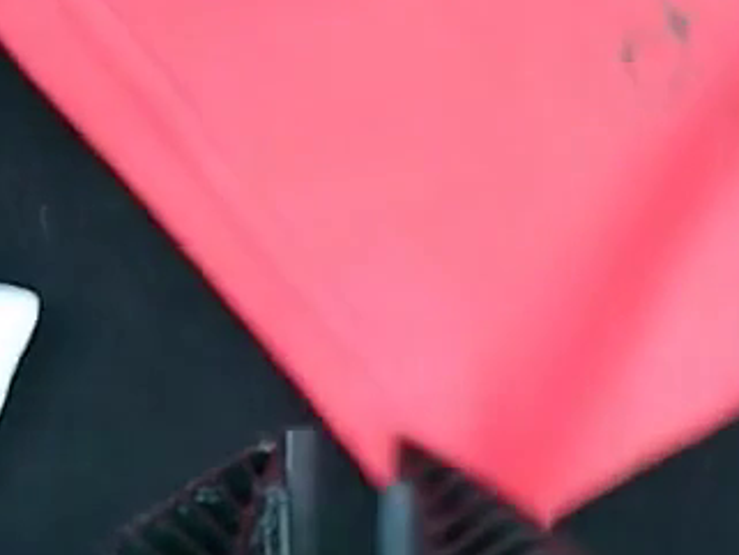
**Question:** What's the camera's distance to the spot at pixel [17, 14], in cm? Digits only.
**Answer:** 18.7

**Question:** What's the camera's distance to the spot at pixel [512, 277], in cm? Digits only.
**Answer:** 19.1

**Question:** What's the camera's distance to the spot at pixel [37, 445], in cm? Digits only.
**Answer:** 22.3

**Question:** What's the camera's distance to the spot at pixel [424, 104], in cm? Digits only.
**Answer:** 18.7

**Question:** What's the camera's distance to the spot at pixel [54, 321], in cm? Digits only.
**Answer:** 21.4

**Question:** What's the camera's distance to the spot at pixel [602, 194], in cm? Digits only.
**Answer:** 19.0

